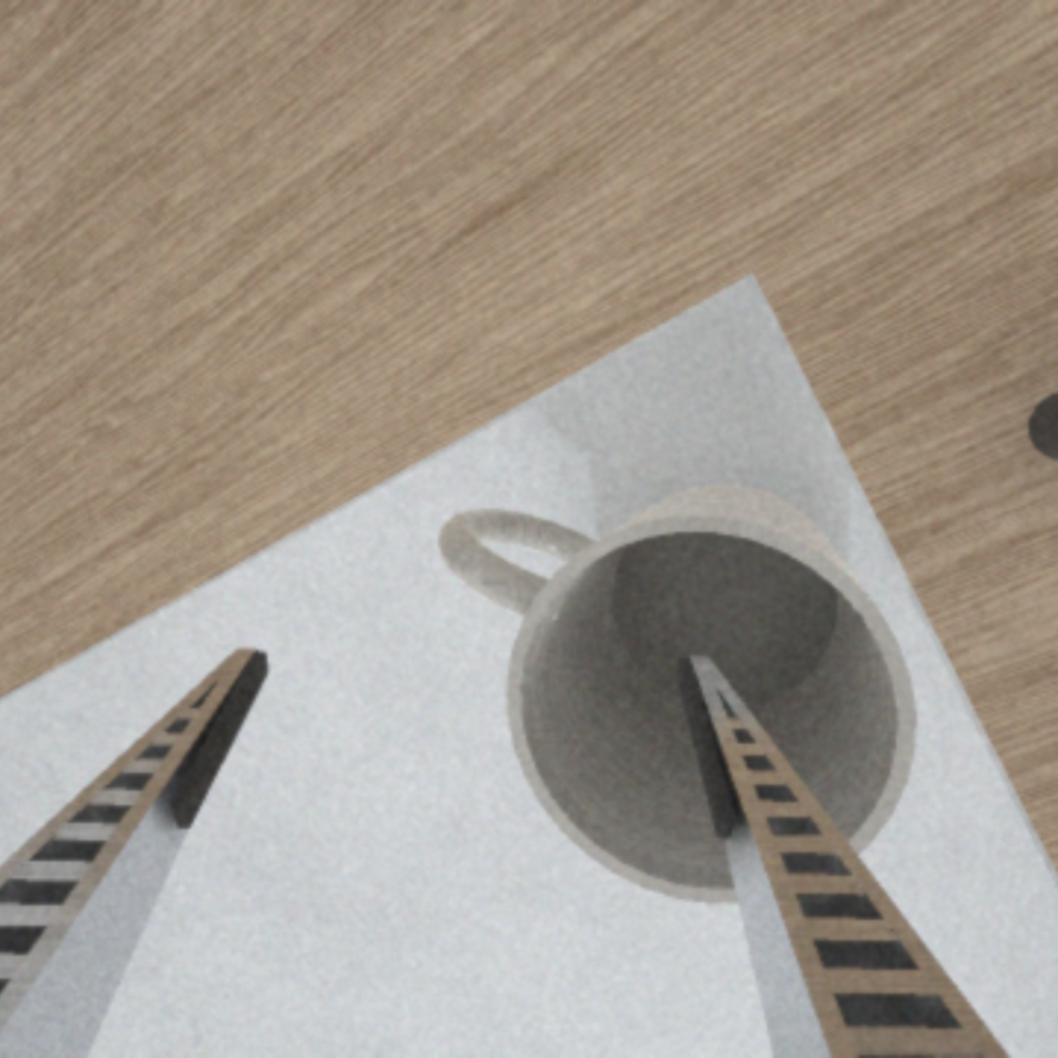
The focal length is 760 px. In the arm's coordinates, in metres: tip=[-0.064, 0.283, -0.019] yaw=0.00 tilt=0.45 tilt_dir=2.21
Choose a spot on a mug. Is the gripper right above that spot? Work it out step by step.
Mug: pixel (624, 665)
Where the gripper would land: (529, 619)
Gap right in the picture ≈ 0.010 m
Gap up in the picture ≈ -0.031 m
Picture right, in the arm's axes = (cos(yaw), sin(yaw)) = (cos(0.00), sin(0.00)) = (1.000, 0.000)
Picture up, in the arm's axes = (-sin(yaw), cos(yaw)) = (0.000, 1.000)
Move = gap right · picture right + gap up · picture up = 0.010 · (1.000, 0.000) + (-0.031) · (0.000, 1.000) = (0.010, -0.031) m
New position = tip + move = (-0.064, 0.283) + (0.010, -0.031) = (-0.054, 0.252) m
Distance to move = √(0.010² + (-0.031)²) = 0.033 m
Lined up (within 0.02 m)? 0.033 ≥ 0.02, so no
